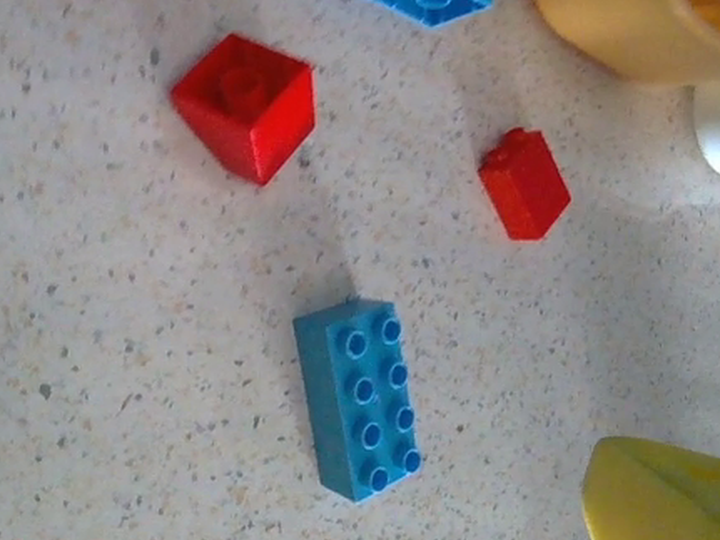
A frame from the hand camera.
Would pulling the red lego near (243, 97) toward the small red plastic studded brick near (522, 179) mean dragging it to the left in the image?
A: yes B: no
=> B
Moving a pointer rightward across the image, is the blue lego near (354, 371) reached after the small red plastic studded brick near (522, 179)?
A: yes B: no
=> B
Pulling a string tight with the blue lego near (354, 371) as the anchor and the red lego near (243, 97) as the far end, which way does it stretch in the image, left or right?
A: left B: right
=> A
